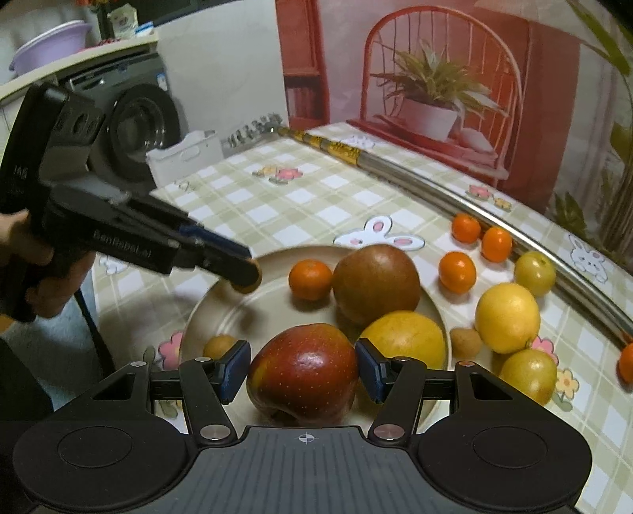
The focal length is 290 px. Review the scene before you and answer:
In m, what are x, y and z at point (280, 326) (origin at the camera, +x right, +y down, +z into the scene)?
(-0.020, 0.043, 0.246)

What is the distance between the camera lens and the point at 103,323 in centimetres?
26.6

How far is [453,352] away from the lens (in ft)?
0.663

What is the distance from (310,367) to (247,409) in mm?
98

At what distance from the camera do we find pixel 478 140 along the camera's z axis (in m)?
0.533

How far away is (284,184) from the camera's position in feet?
1.419

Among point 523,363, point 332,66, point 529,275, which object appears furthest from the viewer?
point 332,66

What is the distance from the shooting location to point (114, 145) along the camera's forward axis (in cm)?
99.6

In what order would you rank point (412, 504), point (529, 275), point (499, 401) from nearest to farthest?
point (412, 504) → point (499, 401) → point (529, 275)

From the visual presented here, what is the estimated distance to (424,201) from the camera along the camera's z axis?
37.3cm

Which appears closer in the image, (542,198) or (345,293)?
(345,293)

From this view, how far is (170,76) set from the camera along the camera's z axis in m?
1.203

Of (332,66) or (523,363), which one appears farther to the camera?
(332,66)

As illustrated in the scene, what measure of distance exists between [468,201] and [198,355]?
34.2 cm

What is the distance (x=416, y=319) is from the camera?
18.0cm

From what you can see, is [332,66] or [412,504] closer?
[412,504]

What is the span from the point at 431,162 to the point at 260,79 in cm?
102.0

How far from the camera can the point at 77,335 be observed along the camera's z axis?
0.845ft

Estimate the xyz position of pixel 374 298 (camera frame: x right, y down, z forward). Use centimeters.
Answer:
(5.0, 1.7, 20.7)

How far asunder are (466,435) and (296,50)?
1000 mm

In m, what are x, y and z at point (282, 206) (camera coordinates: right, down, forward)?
(-0.029, -0.091, 0.386)

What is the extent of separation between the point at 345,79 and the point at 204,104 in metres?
0.921

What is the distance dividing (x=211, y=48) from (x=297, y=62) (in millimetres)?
668
